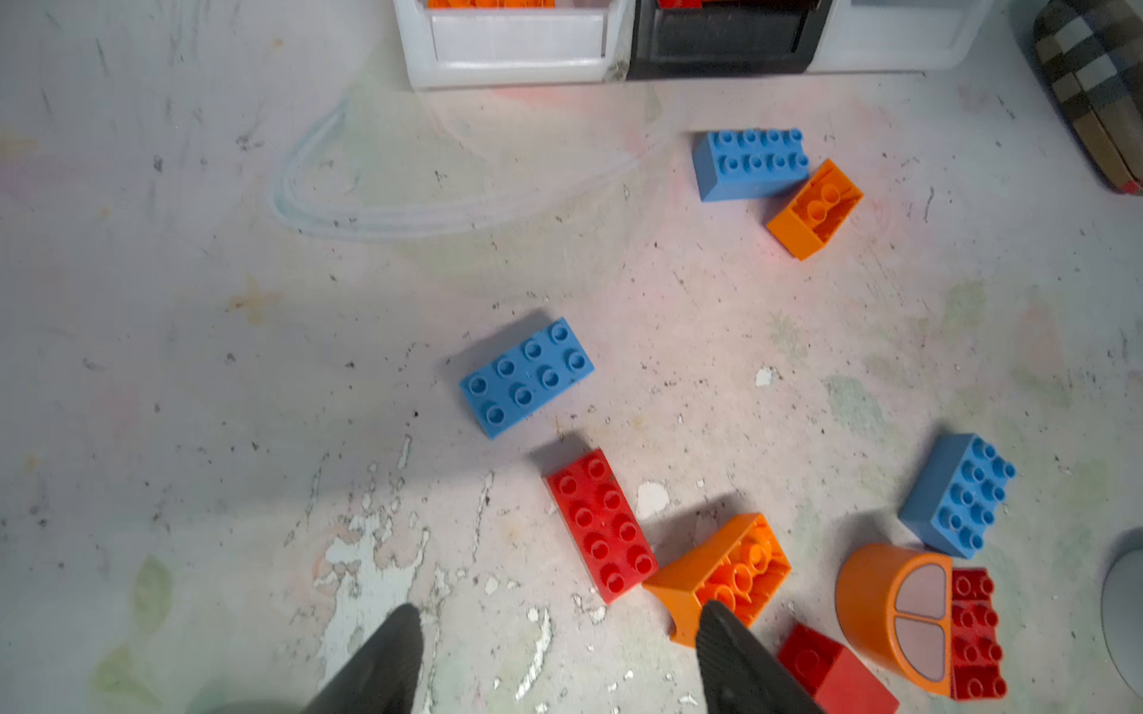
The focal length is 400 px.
- I need the width of the long red brick located at [600, 525]. Give it in metres.
- 0.031 m
- Please report the distance between the lens and the long red brick located at [600, 525]. Give it in metres.
- 0.196 m
- What is the depth value of the upturned orange brick located at [723, 568]? Give it in metres.
- 0.200 m
- Length of the straight line joining the long red brick located at [600, 525] and the upturned orange brick located at [723, 568]? Give it in metres.
- 0.065 m
